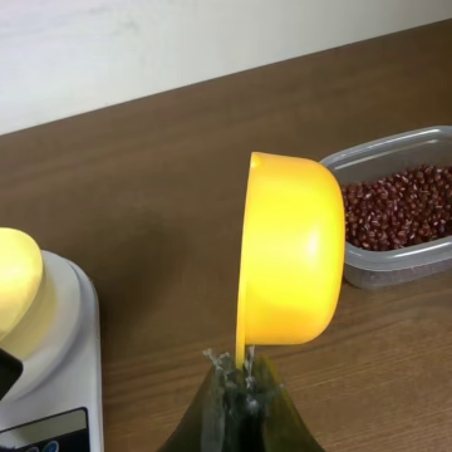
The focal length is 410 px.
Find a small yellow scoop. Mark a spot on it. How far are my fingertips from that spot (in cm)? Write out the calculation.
Where the fingertips would meet: at (246, 375), depth ≈ 9.5 cm
Small yellow scoop: at (294, 232), depth ≈ 9.2 cm
Forward = object depth − fingertip depth = 9.2 − 9.5 = -0.3 cm
Right of the fingertips ≈ 1.1 cm
Down from the fingertips ≈ -3.3 cm
Total distance = √(forward² + right² + down²) = √((-0.3)² + 1.1² + (-3.3)²) = 3.5 cm
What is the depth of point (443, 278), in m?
0.346
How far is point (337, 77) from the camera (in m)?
0.554
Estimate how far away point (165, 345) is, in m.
0.344
